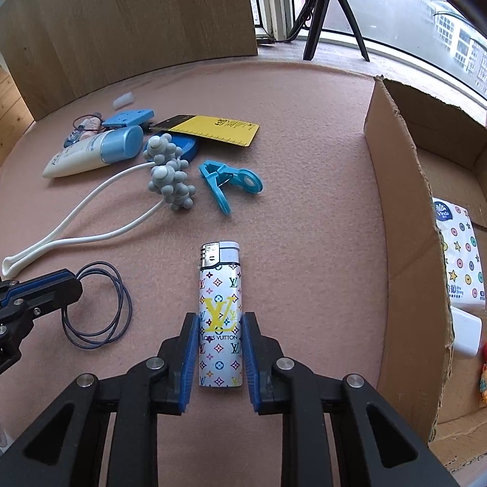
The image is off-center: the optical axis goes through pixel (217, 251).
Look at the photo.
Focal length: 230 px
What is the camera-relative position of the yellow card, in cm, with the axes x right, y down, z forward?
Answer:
(1.6, -10.7, 17.2)
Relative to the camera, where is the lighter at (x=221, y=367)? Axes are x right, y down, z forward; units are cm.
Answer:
(0.1, 5.4, 10.7)
